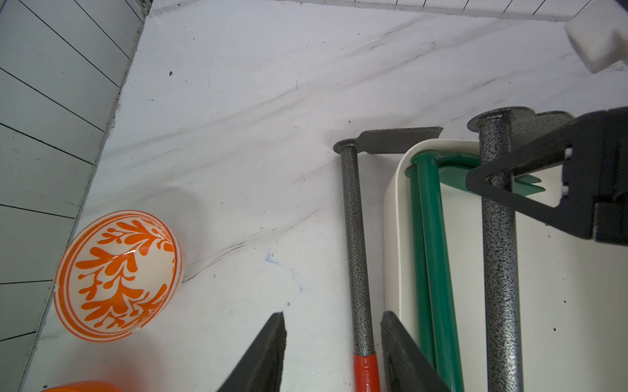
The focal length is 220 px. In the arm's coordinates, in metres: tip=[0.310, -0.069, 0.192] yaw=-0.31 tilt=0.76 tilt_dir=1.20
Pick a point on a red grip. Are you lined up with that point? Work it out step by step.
Red grip: at (367, 374)
Spot straight below the gripper: (313, 285)
Offset right in the picture ≈ 0.056 m
Offset up in the picture ≈ -0.080 m
Picture right, in the arm's axes = (cos(yaw), sin(yaw)) = (cos(-0.31), sin(-0.31)) = (0.952, -0.305)
Picture up, in the arm's axes = (-sin(yaw), cos(yaw)) = (0.305, 0.952)
Move = offset right × picture right + offset up × picture up = 0.056 × (0.952, -0.305) + (-0.080) × (0.305, 0.952) = (0.029, -0.093) m
Target = tip + move = (0.310, -0.069) + (0.029, -0.093) = (0.339, -0.162) m
Length of the move = √(0.029² + (-0.093)²) = 0.097 m
Lined up (within 0.02 m)? 0.097 ≥ 0.02, so no
